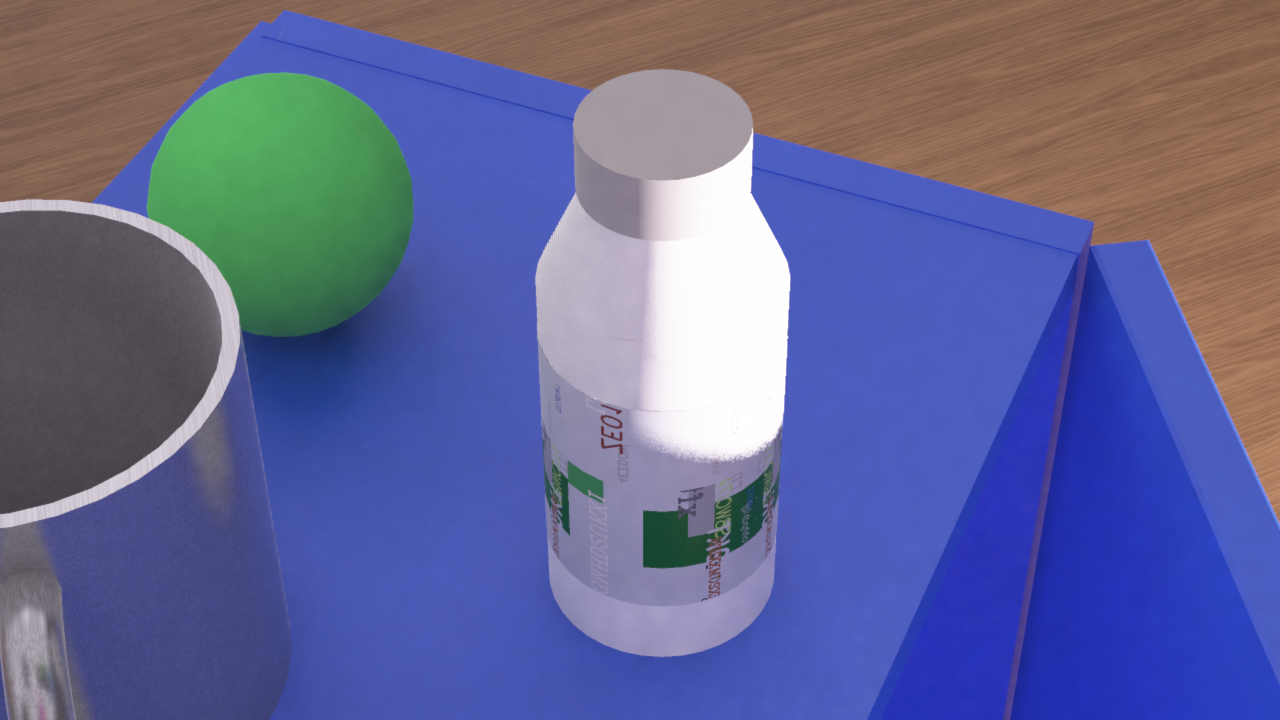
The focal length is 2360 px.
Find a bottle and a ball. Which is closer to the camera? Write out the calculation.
Bottle: pixel (662, 370), depth ≈ 40.1 cm
Ball: pixel (287, 198), depth ≈ 48.1 cm
Depths: 40.1 < 48.1
Closer: bottle
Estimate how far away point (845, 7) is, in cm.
160.6
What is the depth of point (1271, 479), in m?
1.286
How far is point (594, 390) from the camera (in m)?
0.410
